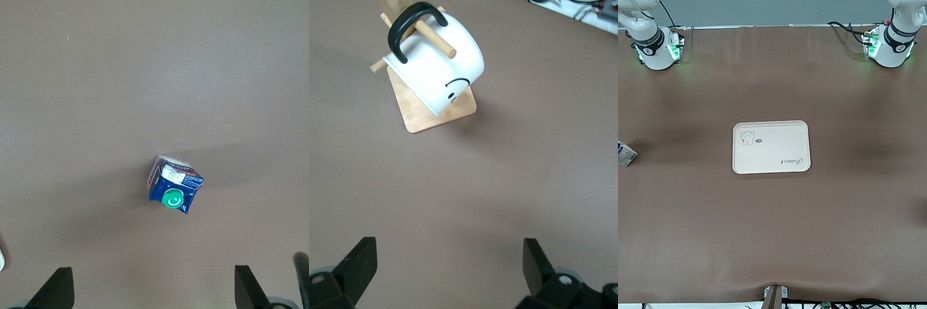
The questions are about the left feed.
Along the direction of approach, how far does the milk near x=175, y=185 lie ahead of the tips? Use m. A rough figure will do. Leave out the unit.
0.27
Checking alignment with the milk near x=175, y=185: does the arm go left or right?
right
